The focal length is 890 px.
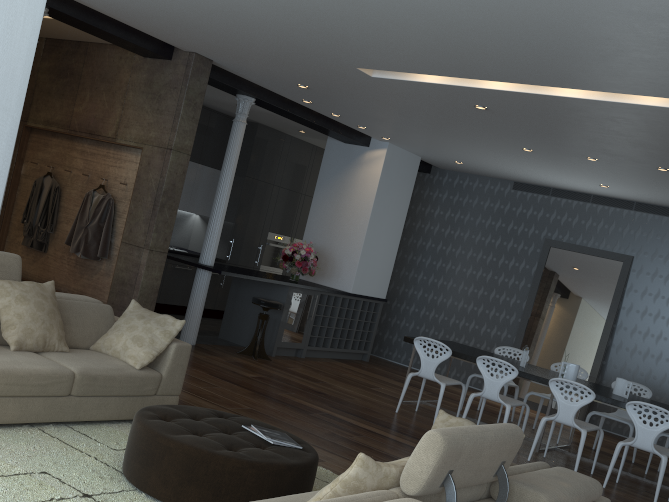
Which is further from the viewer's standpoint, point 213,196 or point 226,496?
point 213,196

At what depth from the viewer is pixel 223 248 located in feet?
43.3

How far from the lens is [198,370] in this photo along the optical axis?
8547 mm

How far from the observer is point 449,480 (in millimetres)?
3239

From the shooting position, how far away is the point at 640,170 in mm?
9377

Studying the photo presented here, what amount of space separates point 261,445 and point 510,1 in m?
2.75

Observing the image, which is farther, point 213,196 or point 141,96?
point 213,196

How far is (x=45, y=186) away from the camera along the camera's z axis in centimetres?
975

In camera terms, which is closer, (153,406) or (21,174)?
(153,406)

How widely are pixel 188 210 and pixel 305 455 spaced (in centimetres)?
854

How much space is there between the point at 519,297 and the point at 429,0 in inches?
310

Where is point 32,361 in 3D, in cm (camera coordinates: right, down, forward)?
(-181, 66, 519)

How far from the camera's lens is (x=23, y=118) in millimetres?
9995

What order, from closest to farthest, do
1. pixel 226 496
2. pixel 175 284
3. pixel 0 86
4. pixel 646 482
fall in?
1. pixel 0 86
2. pixel 226 496
3. pixel 646 482
4. pixel 175 284

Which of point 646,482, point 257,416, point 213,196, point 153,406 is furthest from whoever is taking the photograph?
point 213,196

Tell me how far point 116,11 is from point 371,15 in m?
2.79

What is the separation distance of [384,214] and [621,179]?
10.5 ft

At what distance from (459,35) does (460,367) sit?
305 inches

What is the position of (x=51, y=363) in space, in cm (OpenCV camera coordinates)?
(-172, 68, 529)

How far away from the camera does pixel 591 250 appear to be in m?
12.1

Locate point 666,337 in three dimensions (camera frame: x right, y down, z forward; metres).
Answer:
(4.19, 1.10, 11.44)

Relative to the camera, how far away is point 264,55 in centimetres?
801

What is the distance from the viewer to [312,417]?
7671mm
